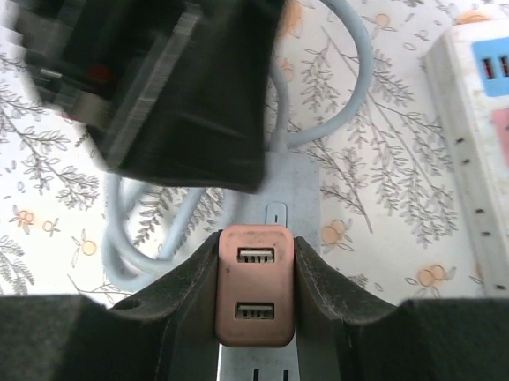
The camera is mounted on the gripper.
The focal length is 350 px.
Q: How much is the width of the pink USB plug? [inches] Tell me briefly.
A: roughly 1.0 inches
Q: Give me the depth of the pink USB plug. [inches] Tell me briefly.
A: Roughly 4.4 inches from the viewpoint.
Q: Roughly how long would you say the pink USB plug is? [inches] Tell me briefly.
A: Roughly 1.5 inches.
